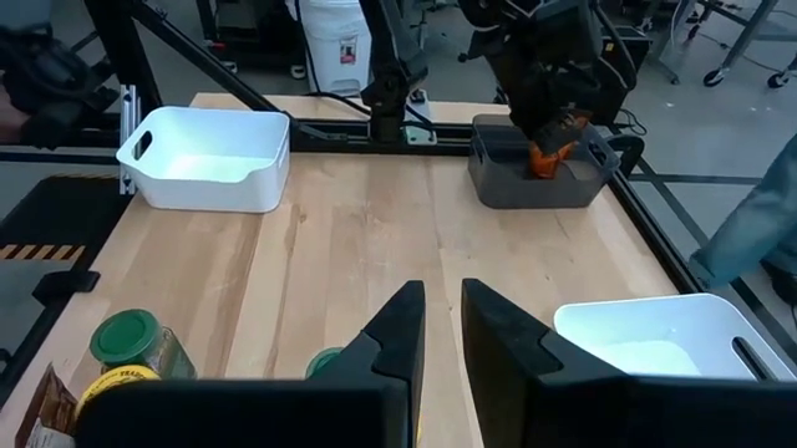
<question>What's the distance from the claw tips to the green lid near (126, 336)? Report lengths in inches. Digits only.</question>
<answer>11.6</answer>
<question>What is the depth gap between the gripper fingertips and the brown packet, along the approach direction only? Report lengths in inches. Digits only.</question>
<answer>4.3</answer>
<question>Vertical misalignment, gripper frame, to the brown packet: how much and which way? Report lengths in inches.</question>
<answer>down: 6.2</answer>
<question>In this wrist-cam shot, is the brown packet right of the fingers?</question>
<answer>nope</answer>
